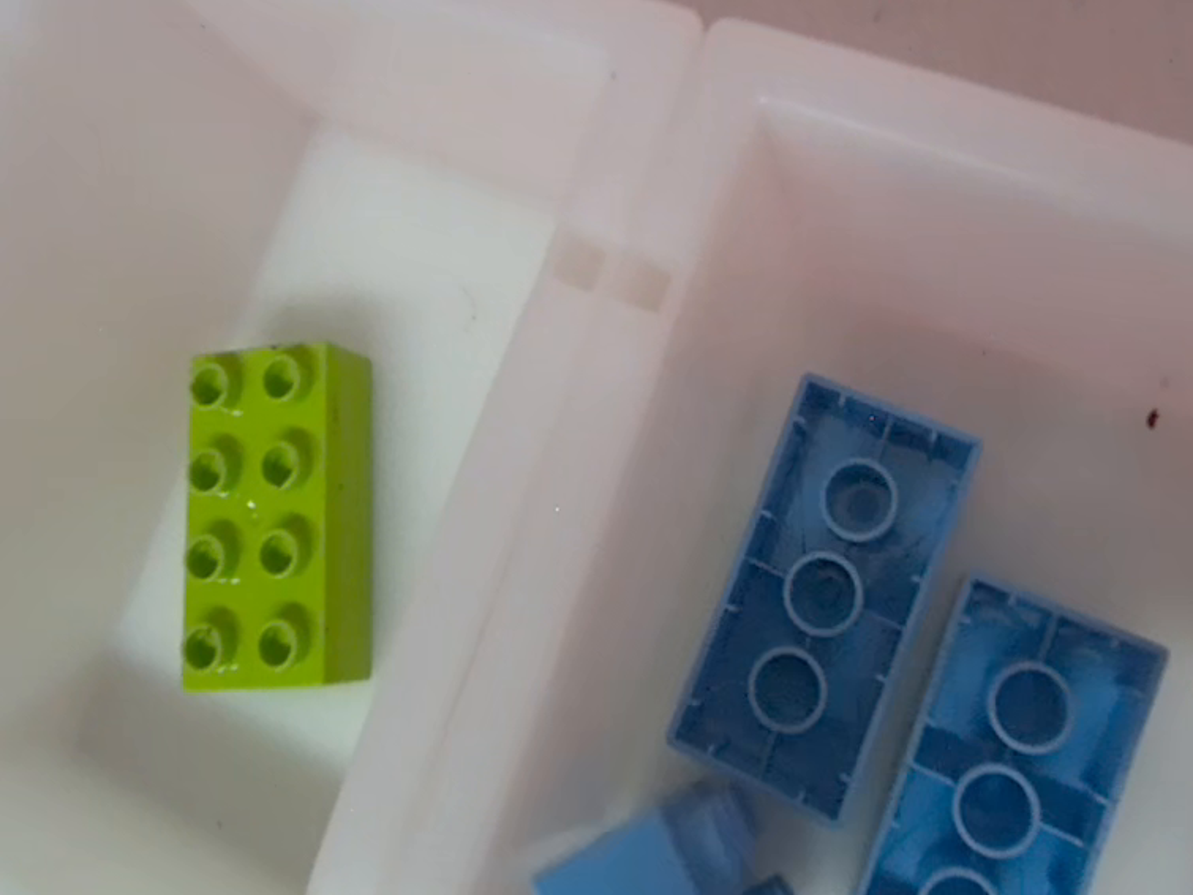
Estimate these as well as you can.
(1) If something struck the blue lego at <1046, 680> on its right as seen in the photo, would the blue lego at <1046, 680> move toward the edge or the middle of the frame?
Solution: the middle
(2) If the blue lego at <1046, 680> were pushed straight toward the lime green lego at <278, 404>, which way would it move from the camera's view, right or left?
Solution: left
